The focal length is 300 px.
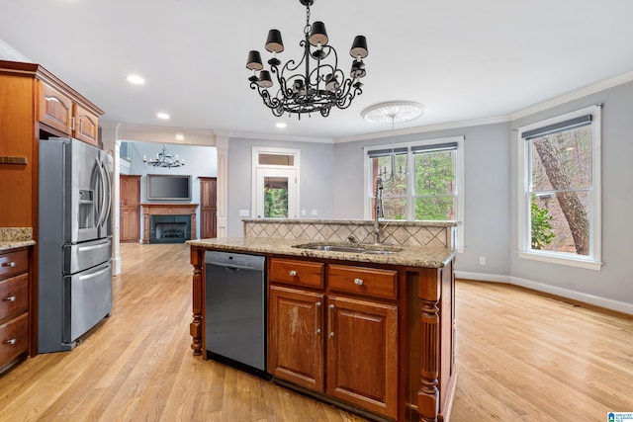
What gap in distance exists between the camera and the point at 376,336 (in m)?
1.55

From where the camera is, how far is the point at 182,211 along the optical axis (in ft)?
33.2

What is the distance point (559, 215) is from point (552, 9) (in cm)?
282

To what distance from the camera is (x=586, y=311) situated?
3.34 metres

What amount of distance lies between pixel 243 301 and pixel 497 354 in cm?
201

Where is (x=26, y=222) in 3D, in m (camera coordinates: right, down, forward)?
(-2.24, 0.09, 2.31)

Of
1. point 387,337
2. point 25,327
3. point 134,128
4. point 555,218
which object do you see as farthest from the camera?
point 134,128

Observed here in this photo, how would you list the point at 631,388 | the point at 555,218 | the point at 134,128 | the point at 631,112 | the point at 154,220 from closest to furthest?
1. the point at 631,388
2. the point at 631,112
3. the point at 555,218
4. the point at 134,128
5. the point at 154,220

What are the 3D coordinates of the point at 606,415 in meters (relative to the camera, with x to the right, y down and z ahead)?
(1.59, 1.12, 1.64)

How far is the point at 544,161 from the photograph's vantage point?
13.7 feet

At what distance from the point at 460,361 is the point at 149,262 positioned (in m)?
6.23

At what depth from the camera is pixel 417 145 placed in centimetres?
524

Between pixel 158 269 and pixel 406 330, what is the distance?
5.42 metres

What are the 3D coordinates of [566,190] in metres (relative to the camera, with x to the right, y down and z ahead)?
(3.22, -0.27, 3.87)

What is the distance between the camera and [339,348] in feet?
5.46

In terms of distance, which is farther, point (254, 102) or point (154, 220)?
point (154, 220)

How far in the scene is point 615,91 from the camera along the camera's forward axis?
3.35 m

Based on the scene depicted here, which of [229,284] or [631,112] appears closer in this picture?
[229,284]

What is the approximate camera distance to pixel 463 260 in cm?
495

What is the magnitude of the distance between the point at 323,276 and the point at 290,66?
2.36m

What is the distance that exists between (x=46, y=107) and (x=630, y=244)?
18.8 ft

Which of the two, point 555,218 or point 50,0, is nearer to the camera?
point 50,0

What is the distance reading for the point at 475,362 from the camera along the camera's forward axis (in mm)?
2240
